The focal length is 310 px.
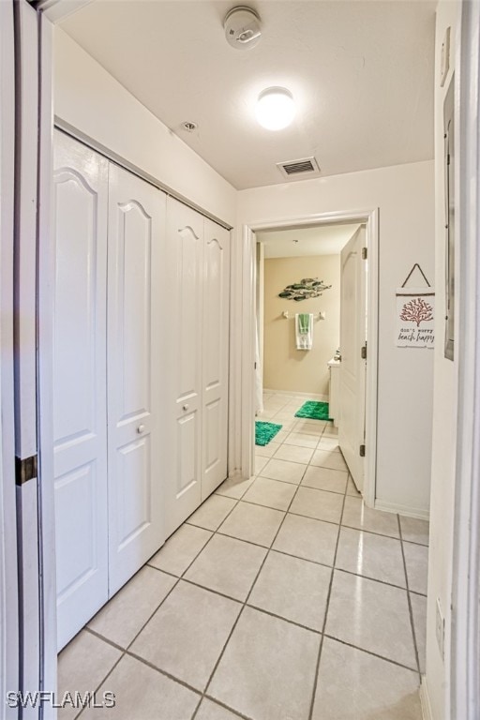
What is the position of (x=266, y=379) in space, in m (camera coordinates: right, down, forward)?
(0.50, 0.36, 5.85)

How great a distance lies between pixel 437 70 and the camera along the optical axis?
1.06 meters

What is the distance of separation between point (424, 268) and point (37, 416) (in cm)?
234

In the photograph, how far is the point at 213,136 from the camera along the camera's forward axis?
184cm

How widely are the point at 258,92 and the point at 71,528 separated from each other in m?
2.13

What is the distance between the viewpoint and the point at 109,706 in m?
1.07

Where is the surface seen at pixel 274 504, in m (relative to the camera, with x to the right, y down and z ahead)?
(0.25, 1.07, 2.30)

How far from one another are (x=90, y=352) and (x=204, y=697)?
1.35 m

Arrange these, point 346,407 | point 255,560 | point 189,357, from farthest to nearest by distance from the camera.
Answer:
point 346,407, point 189,357, point 255,560

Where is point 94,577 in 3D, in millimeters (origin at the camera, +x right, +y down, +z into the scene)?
(-651, 974, 1393)

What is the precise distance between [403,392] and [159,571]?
190 centimetres

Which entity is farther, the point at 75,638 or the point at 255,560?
the point at 255,560

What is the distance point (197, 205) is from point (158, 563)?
2.16 metres

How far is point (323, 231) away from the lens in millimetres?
3910

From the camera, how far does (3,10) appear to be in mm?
704

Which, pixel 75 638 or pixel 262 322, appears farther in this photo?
pixel 262 322

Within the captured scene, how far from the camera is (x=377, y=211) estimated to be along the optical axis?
2.20 meters

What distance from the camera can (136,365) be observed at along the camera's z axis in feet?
5.25

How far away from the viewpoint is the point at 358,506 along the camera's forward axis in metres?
2.29

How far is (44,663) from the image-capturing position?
0.83m

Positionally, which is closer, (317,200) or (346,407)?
(317,200)

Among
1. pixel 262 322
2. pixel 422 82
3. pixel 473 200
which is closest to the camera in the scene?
pixel 473 200

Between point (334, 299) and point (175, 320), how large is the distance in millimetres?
4006
